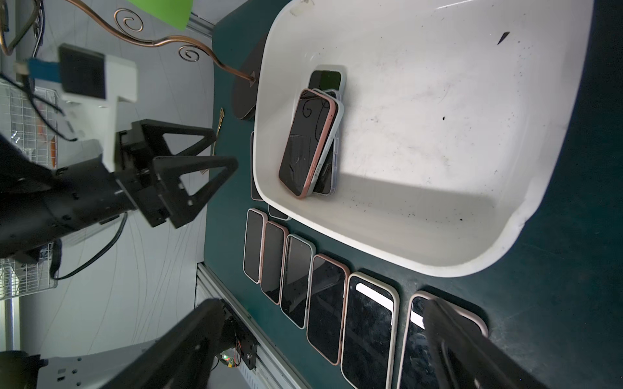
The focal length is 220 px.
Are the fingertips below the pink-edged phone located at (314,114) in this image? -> Yes
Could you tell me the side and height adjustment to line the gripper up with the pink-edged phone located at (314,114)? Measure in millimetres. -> 7 mm left, 36 mm up
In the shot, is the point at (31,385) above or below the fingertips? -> Below
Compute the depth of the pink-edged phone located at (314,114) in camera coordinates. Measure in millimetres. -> Approximately 328 mm
